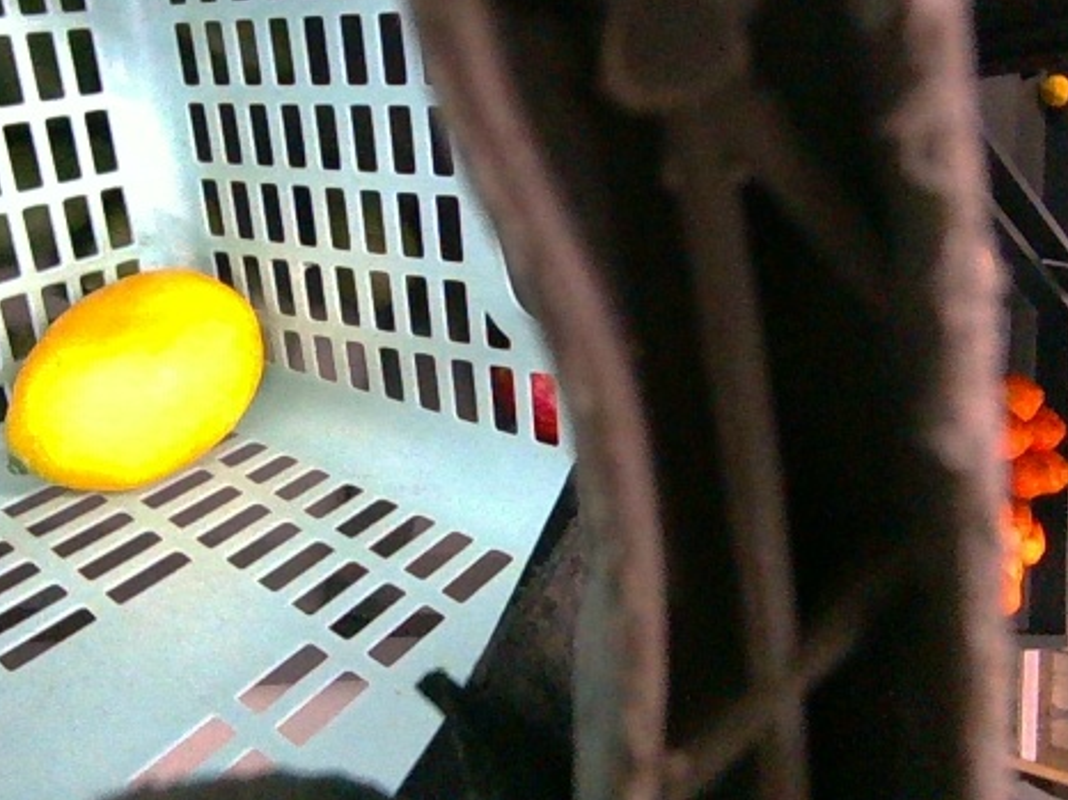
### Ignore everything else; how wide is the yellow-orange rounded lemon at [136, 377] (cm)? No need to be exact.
9 centimetres.

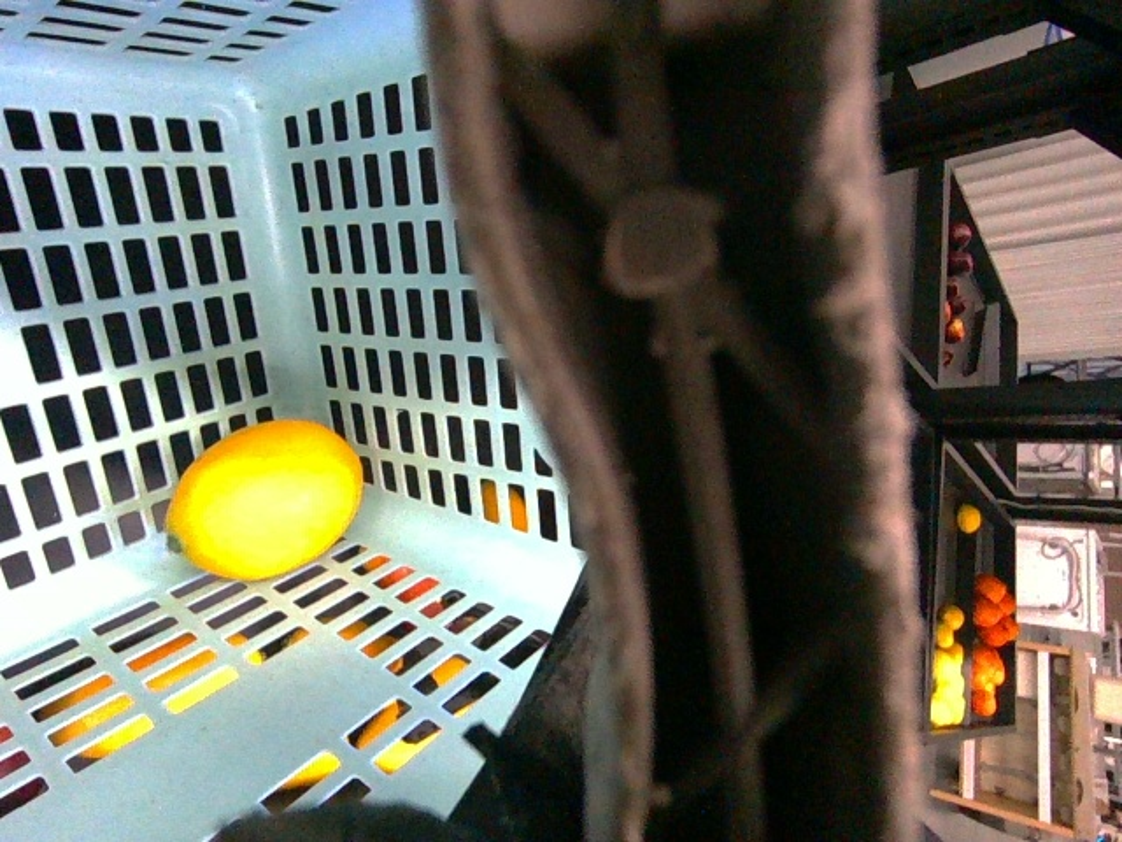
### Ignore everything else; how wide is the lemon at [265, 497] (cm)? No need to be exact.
8 centimetres.

